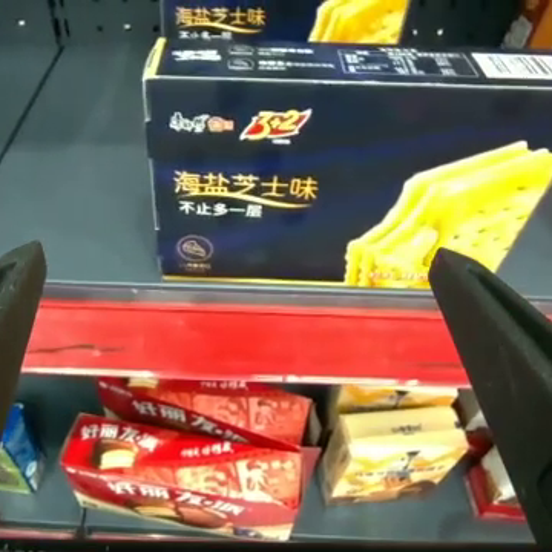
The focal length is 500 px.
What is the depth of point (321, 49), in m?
0.182
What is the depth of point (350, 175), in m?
0.191
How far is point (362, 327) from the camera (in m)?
0.231
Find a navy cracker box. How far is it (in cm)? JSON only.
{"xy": [350, 158], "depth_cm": 18.6}
